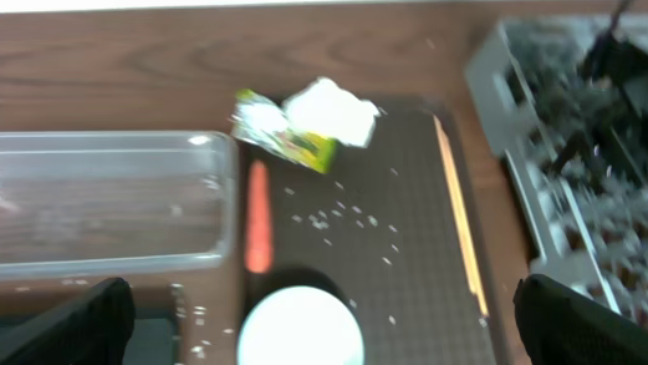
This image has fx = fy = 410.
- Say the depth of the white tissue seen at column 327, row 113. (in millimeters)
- Around 531 millimeters.
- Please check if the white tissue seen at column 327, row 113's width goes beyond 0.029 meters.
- Yes.
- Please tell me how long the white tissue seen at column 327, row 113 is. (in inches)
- Around 4.5 inches.
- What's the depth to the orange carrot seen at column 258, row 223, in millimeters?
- Around 459 millimeters.
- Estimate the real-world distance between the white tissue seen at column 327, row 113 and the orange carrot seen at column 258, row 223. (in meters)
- Around 0.169 meters.
